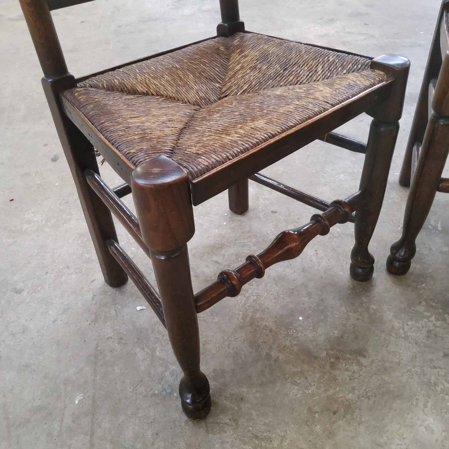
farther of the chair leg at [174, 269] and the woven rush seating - The woven rush seating.
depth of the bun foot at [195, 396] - 105 cm.
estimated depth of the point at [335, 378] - 112 cm.
